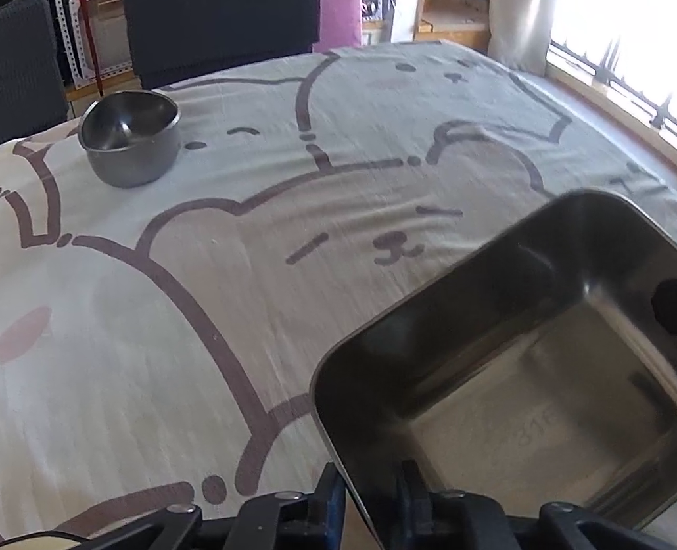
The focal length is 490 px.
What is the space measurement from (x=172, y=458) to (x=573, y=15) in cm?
303.9

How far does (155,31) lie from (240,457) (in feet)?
2.896

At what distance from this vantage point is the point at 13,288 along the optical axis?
298 mm

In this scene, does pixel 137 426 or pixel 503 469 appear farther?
pixel 137 426

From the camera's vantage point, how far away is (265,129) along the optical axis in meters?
0.431

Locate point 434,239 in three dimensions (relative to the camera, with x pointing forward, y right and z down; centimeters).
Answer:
(33.5, 6.5, -2.5)

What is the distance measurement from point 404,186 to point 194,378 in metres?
0.215

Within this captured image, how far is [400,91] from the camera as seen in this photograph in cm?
49.5

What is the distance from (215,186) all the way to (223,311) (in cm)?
12.6

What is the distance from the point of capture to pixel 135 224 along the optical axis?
1.122 ft

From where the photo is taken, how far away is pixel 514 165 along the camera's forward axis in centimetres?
40.8

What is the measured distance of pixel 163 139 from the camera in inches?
13.94

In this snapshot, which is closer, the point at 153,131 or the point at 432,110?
the point at 153,131

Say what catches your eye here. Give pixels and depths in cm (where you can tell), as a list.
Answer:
- bear-print tablecloth (177,307): 28.9 cm
- small round steel bowl (129,140)
- square steel tray (539,393): 17.0 cm

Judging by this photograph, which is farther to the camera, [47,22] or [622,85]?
[622,85]

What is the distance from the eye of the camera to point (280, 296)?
296mm

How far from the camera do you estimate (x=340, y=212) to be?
13.80 inches

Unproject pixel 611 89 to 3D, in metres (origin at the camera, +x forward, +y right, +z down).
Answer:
(2.293, 1.464, -1.097)
